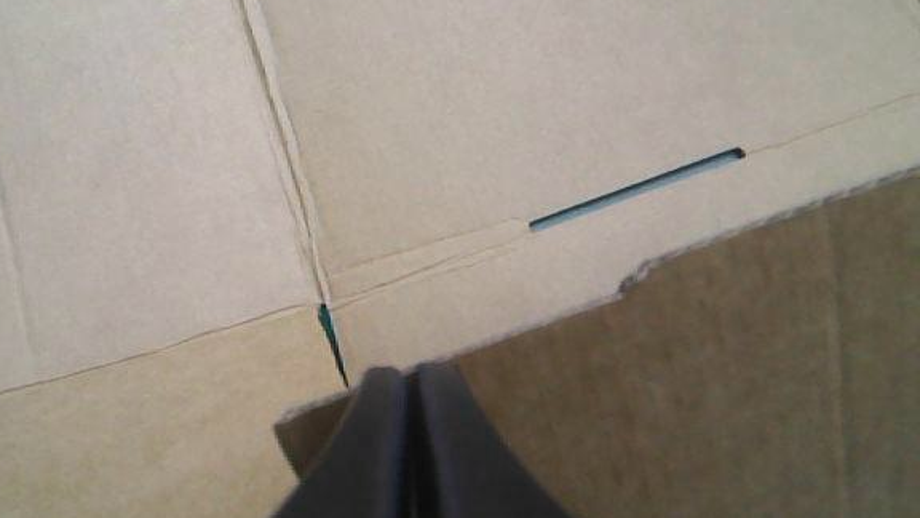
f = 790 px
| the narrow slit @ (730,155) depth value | 20.6 cm |
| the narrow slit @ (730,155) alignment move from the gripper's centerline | right 8.4 cm, up 1.4 cm |
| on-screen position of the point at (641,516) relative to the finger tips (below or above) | below |
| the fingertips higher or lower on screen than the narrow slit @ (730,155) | lower |
